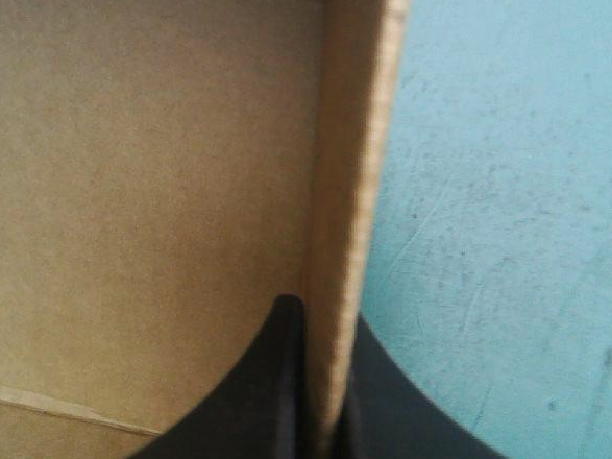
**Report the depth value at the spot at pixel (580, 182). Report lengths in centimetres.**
I'd estimate 27.1 centimetres.

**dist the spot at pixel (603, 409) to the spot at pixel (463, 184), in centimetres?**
Approximately 13.3 centimetres.

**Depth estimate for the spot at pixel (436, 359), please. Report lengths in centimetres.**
27.3 centimetres.

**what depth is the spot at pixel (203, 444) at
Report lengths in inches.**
Looks like 2.6 inches.

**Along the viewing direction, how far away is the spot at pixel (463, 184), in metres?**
Roughly 0.274 metres from the viewpoint.

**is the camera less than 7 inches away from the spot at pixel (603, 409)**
no

